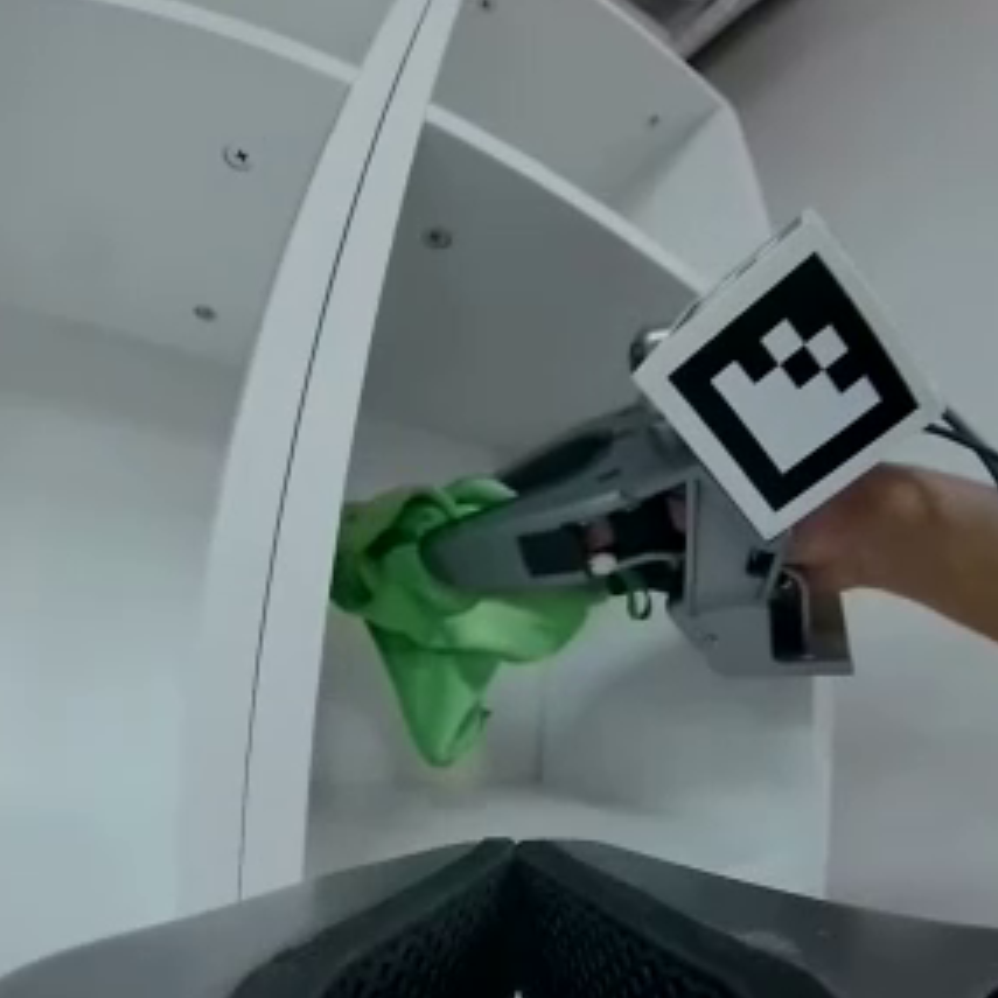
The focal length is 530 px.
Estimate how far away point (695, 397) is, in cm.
13.4
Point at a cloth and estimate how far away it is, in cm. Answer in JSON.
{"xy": [414, 614], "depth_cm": 24.6}
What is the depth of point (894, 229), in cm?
52.4
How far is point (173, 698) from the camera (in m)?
0.301
